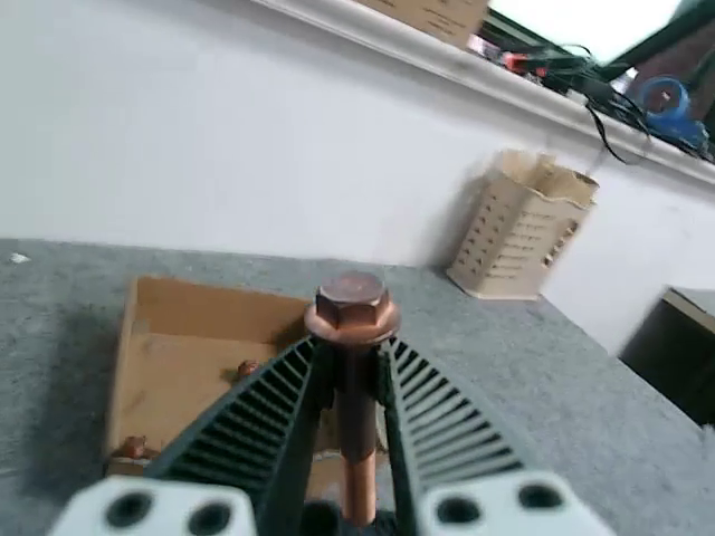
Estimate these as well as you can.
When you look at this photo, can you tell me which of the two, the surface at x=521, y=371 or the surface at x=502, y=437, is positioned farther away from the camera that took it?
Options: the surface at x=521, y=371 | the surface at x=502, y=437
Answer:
the surface at x=521, y=371
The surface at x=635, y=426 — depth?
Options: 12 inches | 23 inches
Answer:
23 inches
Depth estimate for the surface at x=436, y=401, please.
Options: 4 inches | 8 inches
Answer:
4 inches
